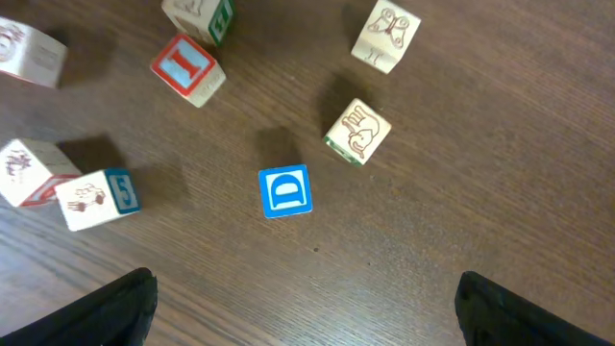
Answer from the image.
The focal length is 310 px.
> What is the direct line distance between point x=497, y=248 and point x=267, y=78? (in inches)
8.3 in
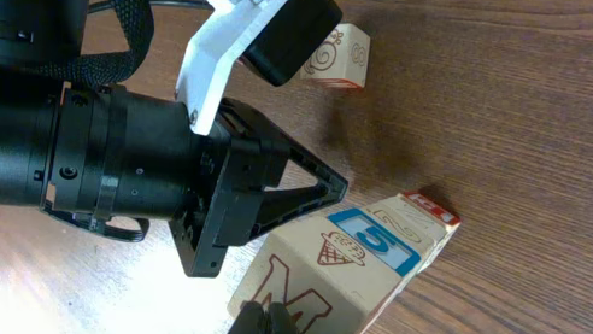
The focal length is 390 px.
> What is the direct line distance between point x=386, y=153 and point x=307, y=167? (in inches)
2.1 in
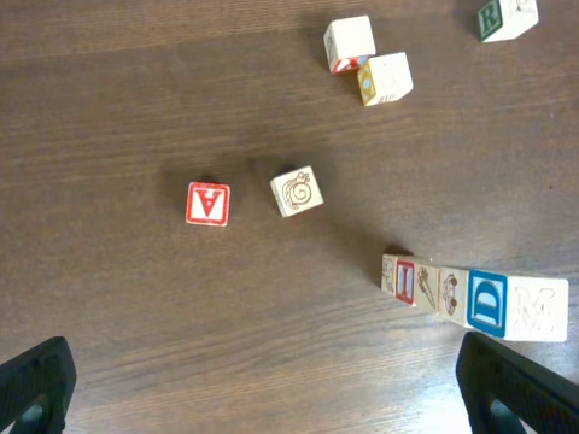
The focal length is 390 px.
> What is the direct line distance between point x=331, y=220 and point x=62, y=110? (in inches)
9.3 in
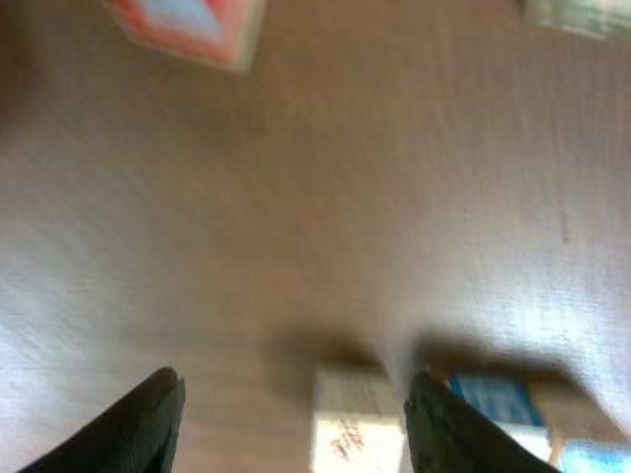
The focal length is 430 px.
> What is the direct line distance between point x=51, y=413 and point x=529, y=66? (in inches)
9.5 in
